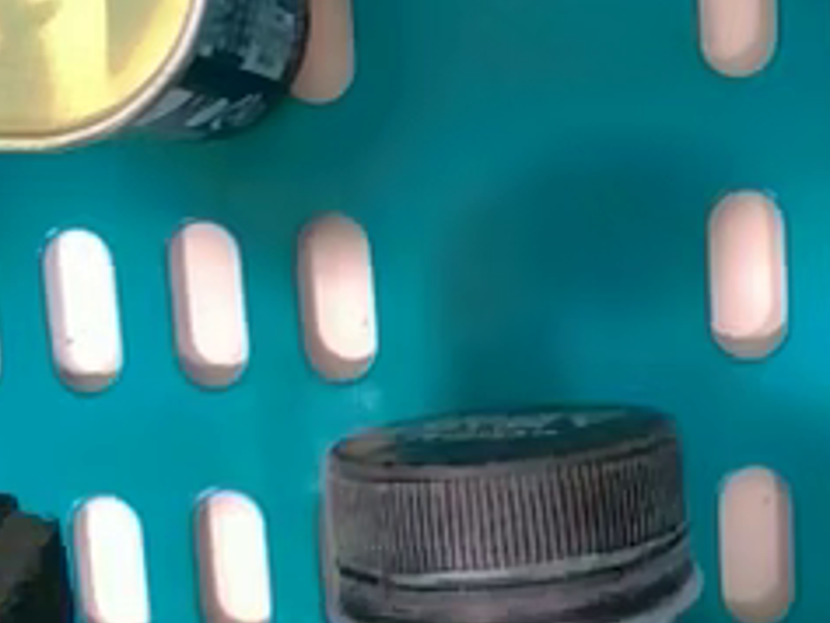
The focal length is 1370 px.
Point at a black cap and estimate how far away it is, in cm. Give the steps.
Location: (513, 523)
Edge pixels: (331, 539), (683, 509)
Span in the image = sqrt((683 - 331)**2 + (539 - 509)**2) = 353 px
Actual span ~ 3.7 cm
Depth = focal length * actual span / span in the image = 1370 * 3.7 / 353 = 14.4 cm
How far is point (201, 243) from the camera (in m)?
0.187
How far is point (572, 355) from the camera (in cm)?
18.8
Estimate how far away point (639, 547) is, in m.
0.139
